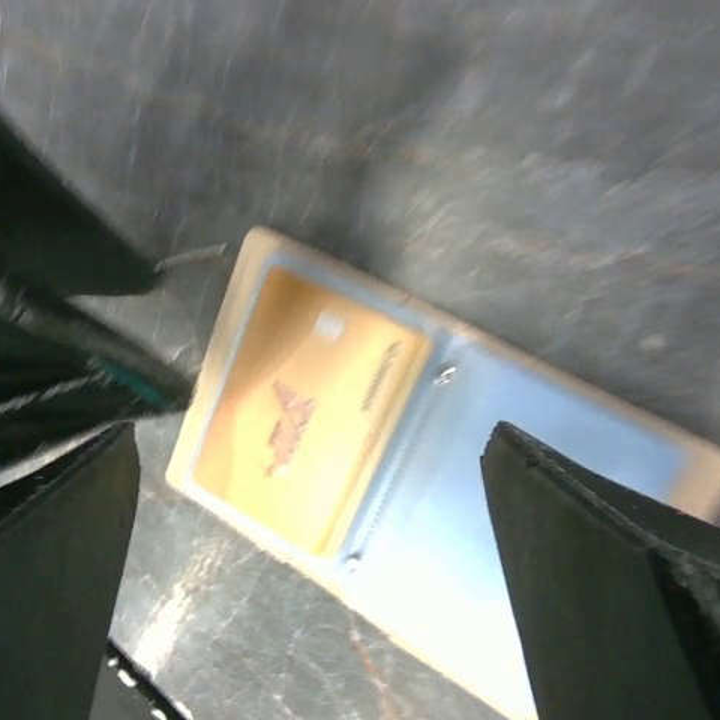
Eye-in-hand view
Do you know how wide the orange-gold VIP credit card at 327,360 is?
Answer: 2in.
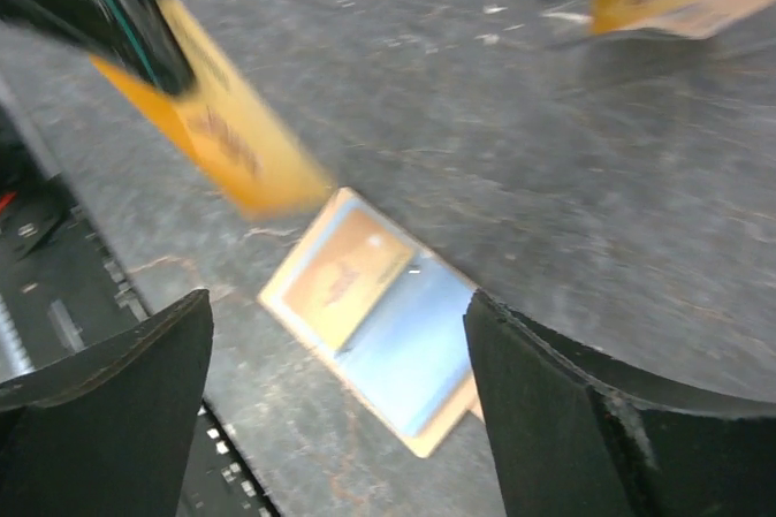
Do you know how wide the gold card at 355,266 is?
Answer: 2in.
